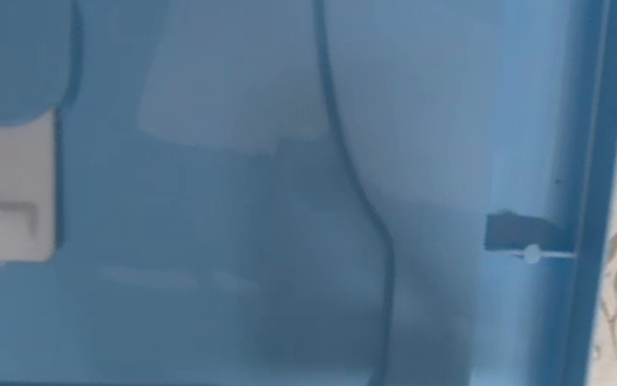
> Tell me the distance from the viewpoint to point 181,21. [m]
about 0.119 m
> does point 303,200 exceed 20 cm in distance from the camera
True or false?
false
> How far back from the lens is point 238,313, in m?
about 0.118 m
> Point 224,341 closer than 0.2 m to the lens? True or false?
true
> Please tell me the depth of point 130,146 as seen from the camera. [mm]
about 119 mm
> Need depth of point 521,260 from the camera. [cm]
about 11.5 cm
